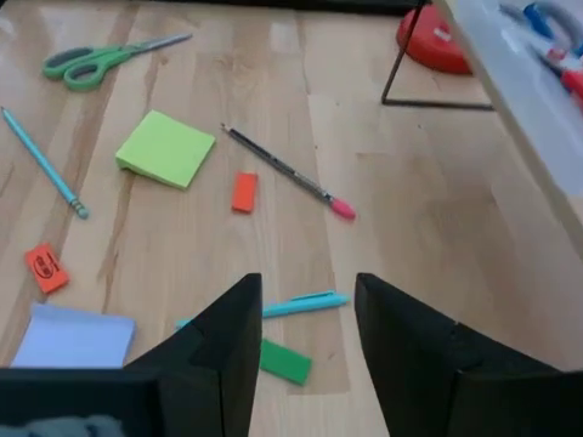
how much further does the gripper need to advance to be level with the teal pen at pixel 299,305

18.0 centimetres

In the wrist-mounted camera's picture, how far above or below the tool's aim does the teal pen at pixel 299,305 appear?

down 12.2 centimetres

